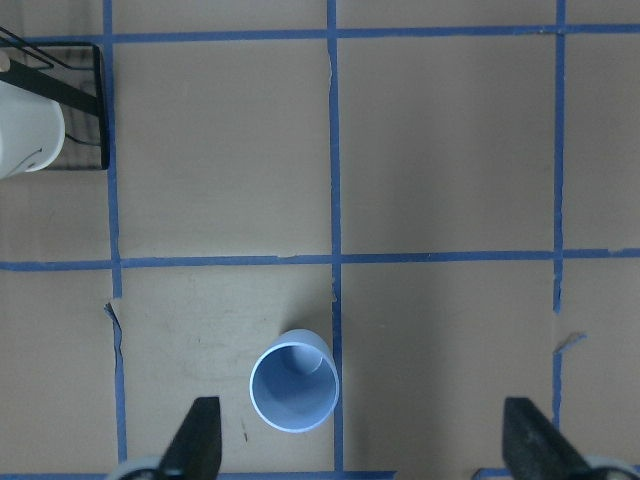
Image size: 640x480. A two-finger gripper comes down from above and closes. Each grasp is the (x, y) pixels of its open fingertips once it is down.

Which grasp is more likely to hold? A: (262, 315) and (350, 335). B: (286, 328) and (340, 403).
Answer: B

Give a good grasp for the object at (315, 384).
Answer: [[250, 369], [341, 390]]

